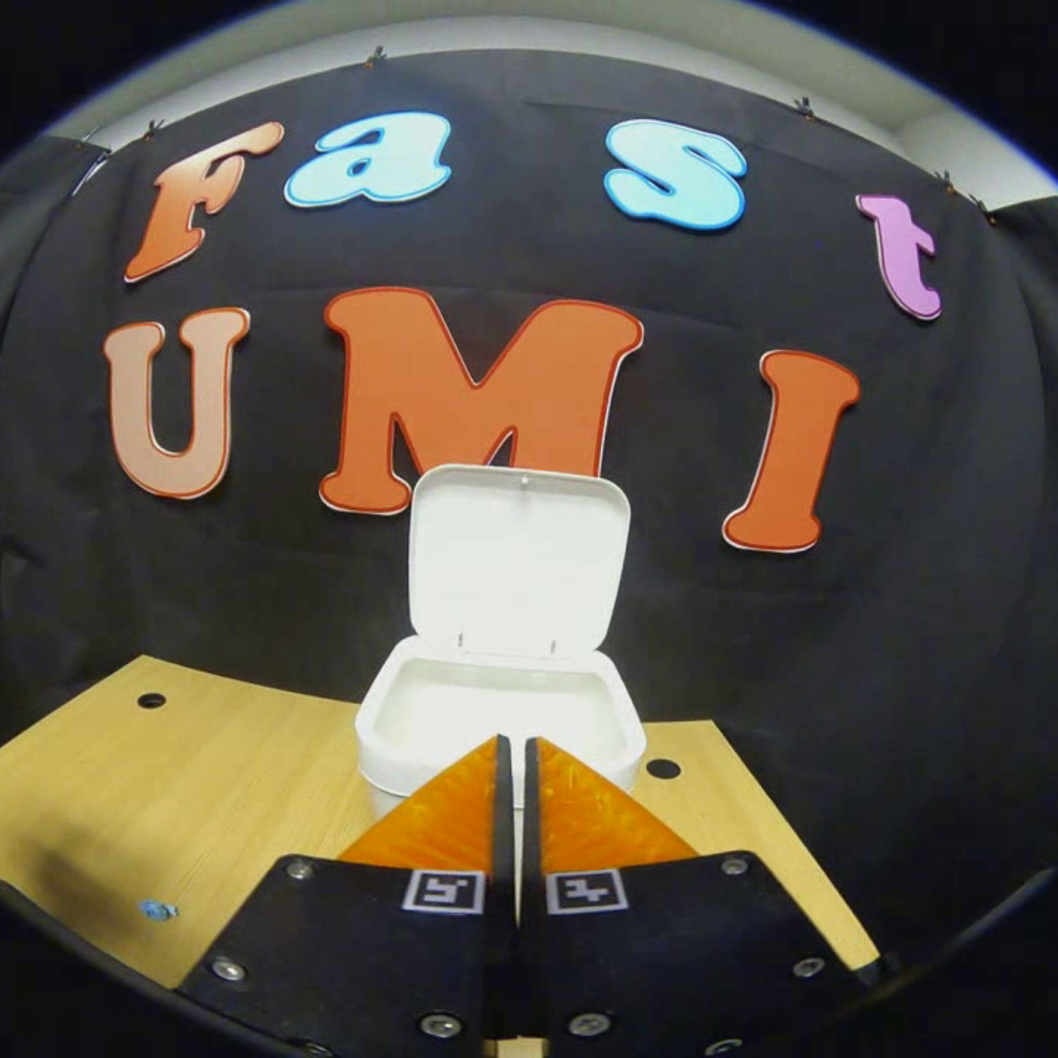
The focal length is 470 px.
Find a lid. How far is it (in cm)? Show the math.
Pixel: (516, 531)
Opposite edges: (410, 552), (621, 571)
Apparent size = sqrt((621 - 410)^2 + (571 - 552)^2) = 212 px
Actual size ≈ 18.3 cm
Depth = focal length * actual size / apparent size = 470 * 18.3 / 212 = 40.6 cm
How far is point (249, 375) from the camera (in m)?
0.48
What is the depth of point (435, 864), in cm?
7.5
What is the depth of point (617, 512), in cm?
38.3
